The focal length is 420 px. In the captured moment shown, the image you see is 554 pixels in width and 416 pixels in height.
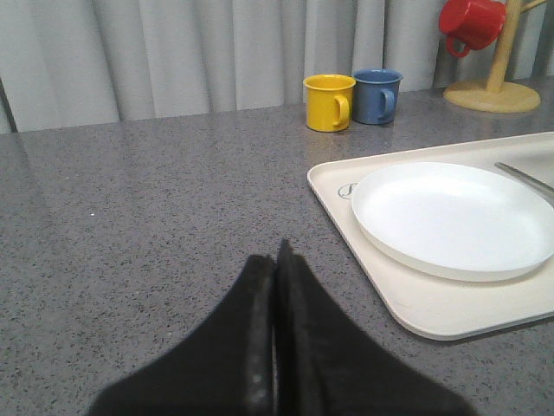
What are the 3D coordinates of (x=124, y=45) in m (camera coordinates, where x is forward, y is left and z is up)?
(0.662, 0.237, 0.221)

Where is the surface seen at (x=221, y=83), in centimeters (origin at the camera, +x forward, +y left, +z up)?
(72.1, 9.6, 17.8)

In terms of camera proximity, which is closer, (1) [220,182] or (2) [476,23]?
(1) [220,182]

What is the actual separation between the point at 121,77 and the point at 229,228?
15.51 inches

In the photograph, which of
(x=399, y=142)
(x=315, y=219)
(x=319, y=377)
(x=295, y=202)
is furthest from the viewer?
(x=399, y=142)

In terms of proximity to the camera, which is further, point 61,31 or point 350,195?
point 61,31

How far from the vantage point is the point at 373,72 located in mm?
675

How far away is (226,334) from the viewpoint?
2.91 inches

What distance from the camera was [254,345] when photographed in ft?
0.23

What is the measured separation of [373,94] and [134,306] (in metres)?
0.45

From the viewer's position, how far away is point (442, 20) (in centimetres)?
68.1

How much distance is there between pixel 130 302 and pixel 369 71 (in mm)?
509

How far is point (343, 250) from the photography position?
0.39 m

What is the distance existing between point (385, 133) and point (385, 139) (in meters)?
0.03

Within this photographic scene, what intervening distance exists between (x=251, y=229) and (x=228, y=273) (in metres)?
0.07

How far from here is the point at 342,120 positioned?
24.37 inches

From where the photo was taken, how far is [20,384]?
11.00 inches

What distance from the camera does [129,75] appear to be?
2.245 ft

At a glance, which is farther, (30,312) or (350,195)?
(350,195)

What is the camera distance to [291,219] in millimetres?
436

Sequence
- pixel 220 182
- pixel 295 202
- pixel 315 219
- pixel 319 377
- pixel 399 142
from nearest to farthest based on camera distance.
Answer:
pixel 319 377 < pixel 315 219 < pixel 295 202 < pixel 220 182 < pixel 399 142

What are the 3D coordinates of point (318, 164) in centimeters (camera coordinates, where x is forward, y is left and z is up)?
(54.8, -5.2, 3.2)

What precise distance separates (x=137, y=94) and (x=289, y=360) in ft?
2.26
